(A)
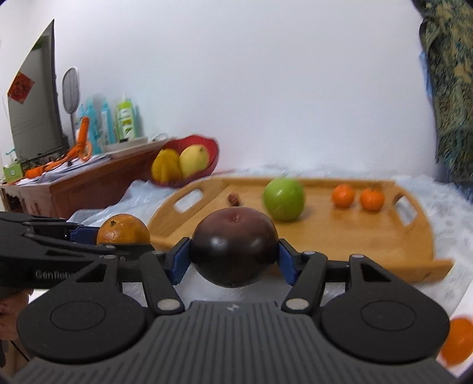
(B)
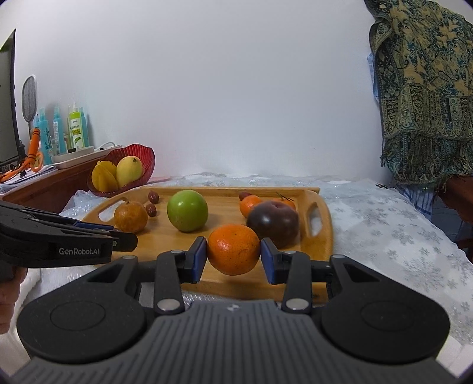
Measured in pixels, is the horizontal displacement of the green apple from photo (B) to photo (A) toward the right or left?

Right

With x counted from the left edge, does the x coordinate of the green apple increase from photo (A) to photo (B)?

No

